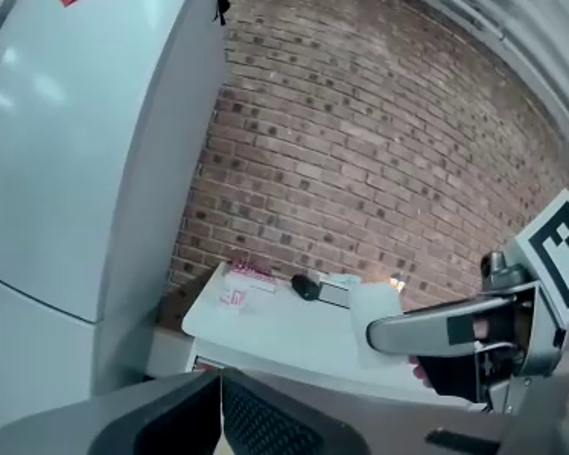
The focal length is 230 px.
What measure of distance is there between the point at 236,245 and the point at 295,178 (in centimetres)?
36.8

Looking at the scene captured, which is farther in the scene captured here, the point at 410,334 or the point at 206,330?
the point at 206,330

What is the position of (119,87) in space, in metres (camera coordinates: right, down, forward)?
(-0.248, -0.241, 0.287)

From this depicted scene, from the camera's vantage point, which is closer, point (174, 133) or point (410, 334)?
point (410, 334)

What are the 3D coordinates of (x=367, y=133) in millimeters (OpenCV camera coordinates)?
(374, -414, 1024)

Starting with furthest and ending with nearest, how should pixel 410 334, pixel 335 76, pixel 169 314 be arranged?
pixel 335 76 > pixel 169 314 > pixel 410 334

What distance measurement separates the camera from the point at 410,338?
0.15 m

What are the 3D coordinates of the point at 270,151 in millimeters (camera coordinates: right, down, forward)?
(-51, -313, 947)

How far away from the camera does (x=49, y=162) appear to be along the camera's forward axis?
26.2 cm

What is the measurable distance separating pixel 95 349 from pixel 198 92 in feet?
2.30

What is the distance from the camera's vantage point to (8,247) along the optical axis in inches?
9.46

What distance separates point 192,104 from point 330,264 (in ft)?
2.61

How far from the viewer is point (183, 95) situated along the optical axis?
478mm

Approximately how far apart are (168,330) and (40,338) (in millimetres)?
655

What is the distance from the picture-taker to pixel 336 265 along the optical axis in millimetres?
1013

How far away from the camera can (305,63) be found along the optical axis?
0.97m

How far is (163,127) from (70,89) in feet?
0.64

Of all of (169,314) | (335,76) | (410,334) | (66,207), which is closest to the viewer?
(410,334)

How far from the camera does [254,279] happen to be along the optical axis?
70.8cm

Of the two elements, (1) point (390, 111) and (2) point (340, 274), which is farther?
(1) point (390, 111)

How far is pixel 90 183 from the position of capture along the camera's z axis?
28.3cm

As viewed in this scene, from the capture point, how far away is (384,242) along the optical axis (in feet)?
3.45

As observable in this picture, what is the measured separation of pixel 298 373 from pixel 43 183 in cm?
60.5
